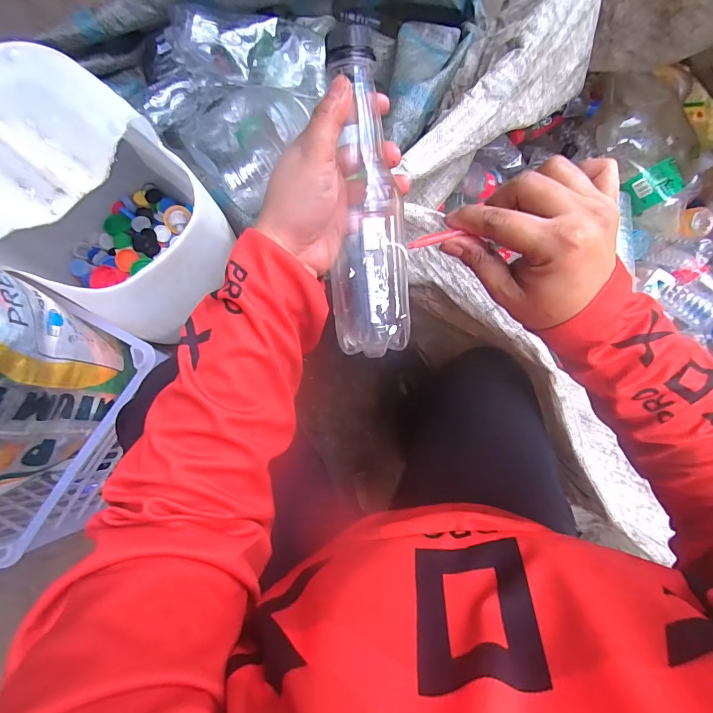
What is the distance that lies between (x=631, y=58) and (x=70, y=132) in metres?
0.849

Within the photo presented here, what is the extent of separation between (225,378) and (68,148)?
409 mm

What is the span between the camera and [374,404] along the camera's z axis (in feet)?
3.219

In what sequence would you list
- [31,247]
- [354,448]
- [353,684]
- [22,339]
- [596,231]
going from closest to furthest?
[353,684], [596,231], [22,339], [31,247], [354,448]

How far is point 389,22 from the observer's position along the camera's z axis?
2.423 ft

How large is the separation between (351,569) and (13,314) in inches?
15.28

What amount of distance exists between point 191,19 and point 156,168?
24.1 cm

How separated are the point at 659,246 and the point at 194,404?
92.4 cm

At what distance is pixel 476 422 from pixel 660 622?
350 millimetres

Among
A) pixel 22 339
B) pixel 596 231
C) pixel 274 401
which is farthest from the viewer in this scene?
pixel 22 339

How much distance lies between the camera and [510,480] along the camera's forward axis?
0.495 metres

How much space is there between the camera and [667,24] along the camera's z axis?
573 millimetres

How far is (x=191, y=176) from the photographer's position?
18.77 inches

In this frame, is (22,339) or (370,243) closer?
(370,243)

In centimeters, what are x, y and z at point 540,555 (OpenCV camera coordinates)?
(11.2, 12.1, 23.6)

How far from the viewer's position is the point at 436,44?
2.167ft

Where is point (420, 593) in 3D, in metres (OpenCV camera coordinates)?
(0.037, 0.137, 0.223)

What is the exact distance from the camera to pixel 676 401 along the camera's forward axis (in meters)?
0.238

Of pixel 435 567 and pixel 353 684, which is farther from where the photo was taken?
pixel 435 567

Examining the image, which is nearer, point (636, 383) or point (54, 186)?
point (636, 383)

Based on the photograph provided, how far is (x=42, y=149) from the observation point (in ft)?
1.406

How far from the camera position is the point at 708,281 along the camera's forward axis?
0.784 meters

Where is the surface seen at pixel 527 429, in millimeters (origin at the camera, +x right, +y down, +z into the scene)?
(219, 93, 493)
